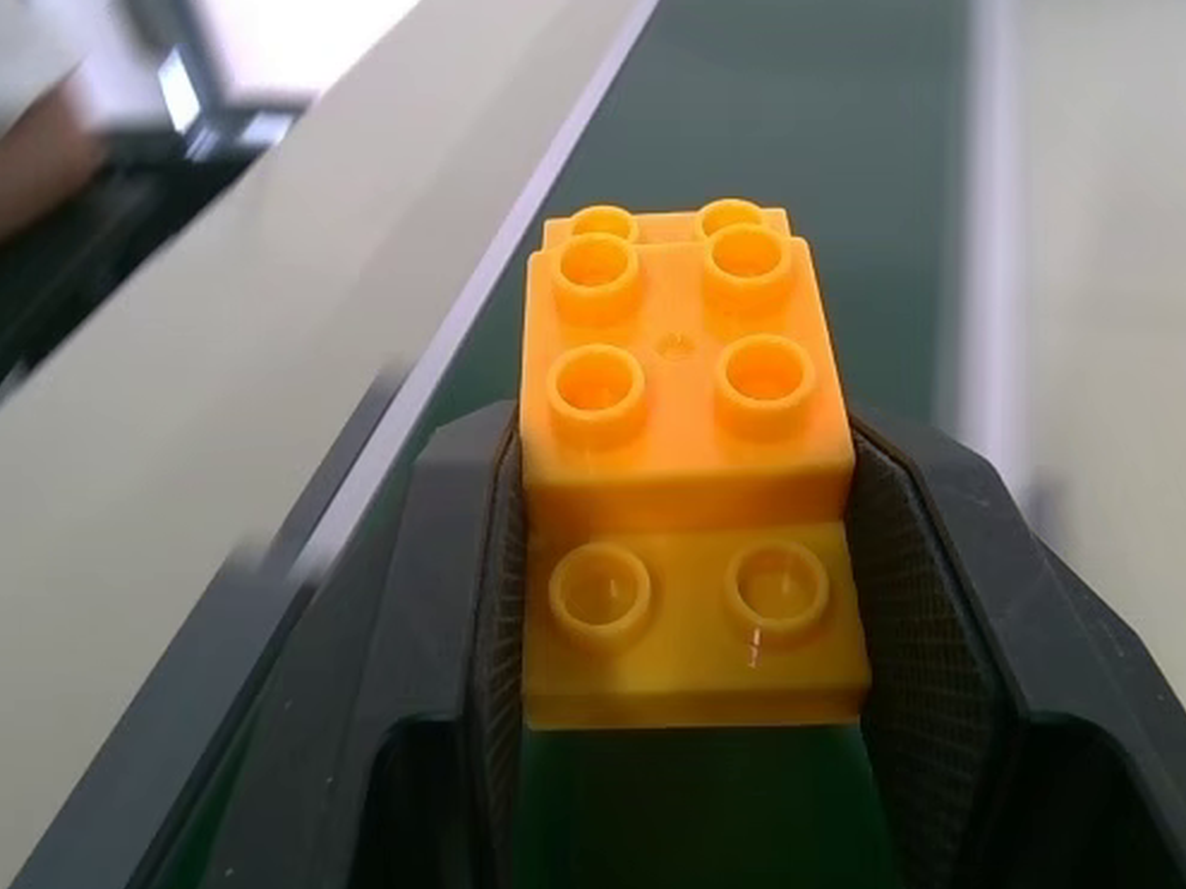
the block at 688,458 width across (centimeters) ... 3
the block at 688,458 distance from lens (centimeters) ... 8
